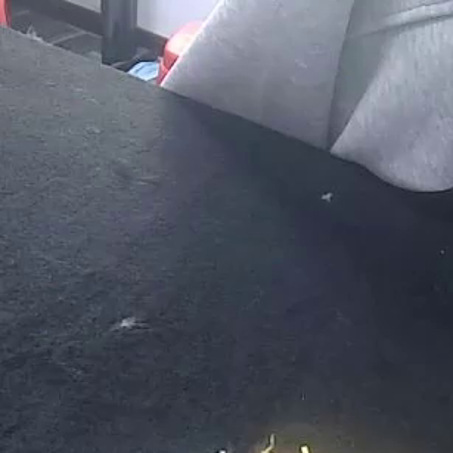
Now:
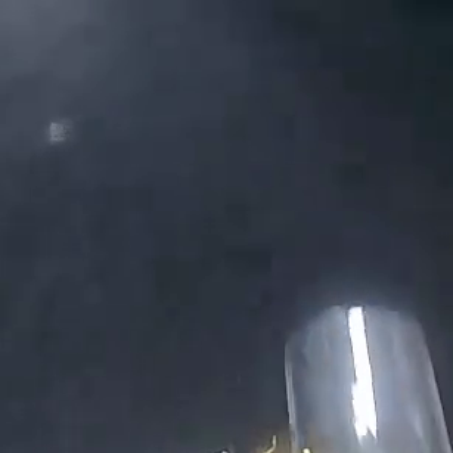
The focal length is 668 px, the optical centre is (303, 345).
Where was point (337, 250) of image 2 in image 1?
[365, 433]
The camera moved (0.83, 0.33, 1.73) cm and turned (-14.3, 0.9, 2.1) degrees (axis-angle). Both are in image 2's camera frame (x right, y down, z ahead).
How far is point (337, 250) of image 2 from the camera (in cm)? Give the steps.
In image 1: (365, 433)
Lens distortion: small
Corrected for the turn = (365, 433) rotated by (14.3, -0.9, -2.1) degrees = (354, 263)
Disparity in x = 354 - 337 = 17 px
Pixels from centre = 354 - 303 = 51 px
Depth = (focal length * move right - pixels from centre * move ahead) / disparity = (668 * 0.83 - 51 * 1.73) / 17 = (554.44 - 88.23) / 17 = 466.21 / 17 = 27.4 cm
